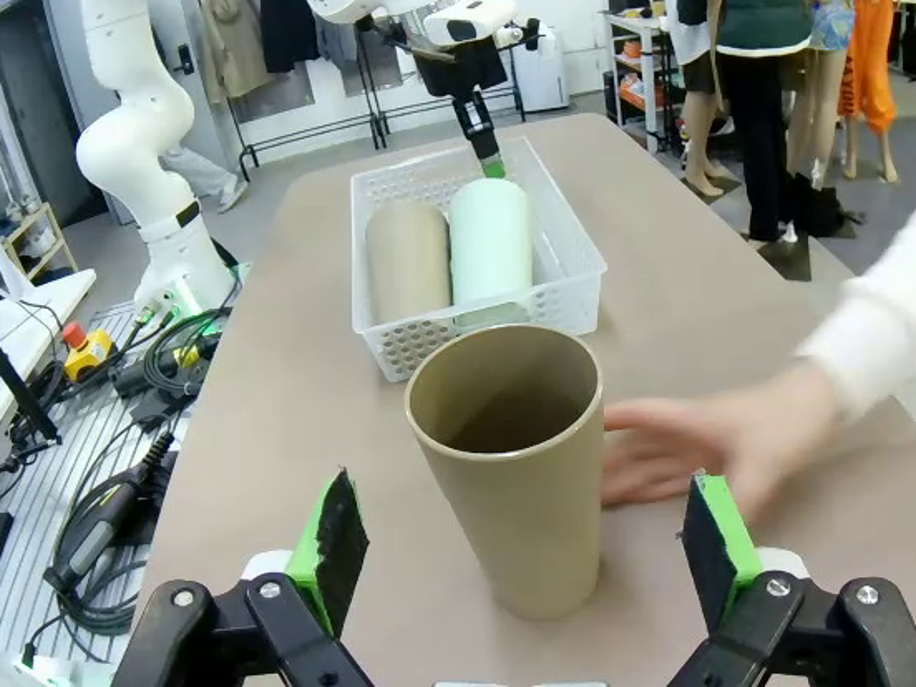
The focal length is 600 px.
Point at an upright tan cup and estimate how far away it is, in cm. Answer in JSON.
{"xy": [510, 465], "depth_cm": 22.5}
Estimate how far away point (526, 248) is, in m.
0.549
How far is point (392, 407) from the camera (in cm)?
48.9
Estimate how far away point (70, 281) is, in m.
1.061
